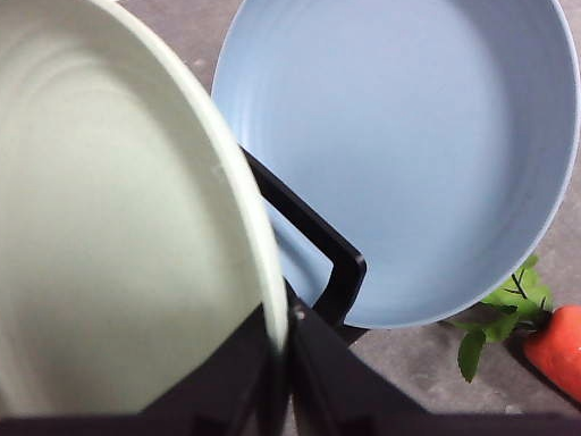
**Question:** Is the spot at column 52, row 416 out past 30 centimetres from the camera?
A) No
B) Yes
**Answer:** A

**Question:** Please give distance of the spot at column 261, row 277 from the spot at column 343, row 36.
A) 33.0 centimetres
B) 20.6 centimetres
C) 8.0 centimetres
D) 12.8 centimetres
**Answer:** B

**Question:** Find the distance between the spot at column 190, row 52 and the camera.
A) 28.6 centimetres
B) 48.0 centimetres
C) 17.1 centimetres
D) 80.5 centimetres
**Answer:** B

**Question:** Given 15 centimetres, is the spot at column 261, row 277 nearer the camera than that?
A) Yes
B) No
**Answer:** A

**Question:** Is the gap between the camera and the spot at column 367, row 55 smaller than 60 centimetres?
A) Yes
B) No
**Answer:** A

